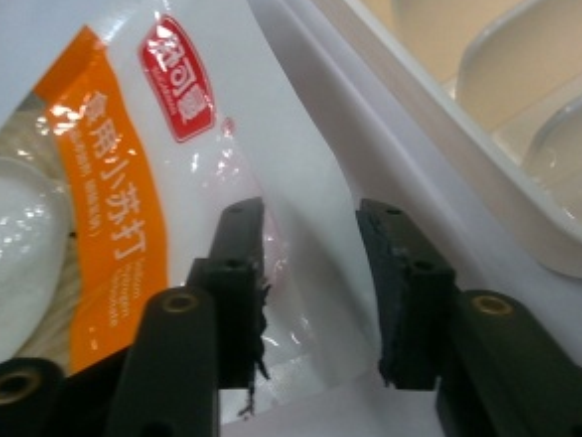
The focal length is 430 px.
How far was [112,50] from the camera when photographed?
0.161 m

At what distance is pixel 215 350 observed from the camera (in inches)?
2.35

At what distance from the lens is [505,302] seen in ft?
0.240

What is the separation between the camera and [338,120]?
0.173 meters

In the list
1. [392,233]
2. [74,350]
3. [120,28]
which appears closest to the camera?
[392,233]

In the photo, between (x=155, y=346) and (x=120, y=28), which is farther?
(x=120, y=28)

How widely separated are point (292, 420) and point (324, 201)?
0.270 feet

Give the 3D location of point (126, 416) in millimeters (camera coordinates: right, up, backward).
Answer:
(-19, -23, -48)

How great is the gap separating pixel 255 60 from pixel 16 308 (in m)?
0.124

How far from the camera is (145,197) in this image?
14.7 cm

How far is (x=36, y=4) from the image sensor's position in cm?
25.3

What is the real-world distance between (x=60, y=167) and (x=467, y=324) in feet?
0.517

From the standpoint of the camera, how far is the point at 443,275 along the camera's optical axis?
7.6 cm

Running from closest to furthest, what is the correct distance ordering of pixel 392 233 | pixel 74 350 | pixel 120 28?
pixel 392 233, pixel 74 350, pixel 120 28

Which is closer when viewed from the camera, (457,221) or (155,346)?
(155,346)

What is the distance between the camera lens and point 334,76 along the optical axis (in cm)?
18.1

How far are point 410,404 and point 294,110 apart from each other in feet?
0.316

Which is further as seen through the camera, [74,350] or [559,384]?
[74,350]

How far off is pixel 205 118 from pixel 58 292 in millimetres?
82

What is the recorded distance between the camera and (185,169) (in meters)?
0.141

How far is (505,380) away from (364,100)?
0.134 meters

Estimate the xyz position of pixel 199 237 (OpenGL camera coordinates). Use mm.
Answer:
(-25, -5, -118)

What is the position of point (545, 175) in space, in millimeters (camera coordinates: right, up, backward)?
(83, 14, -146)
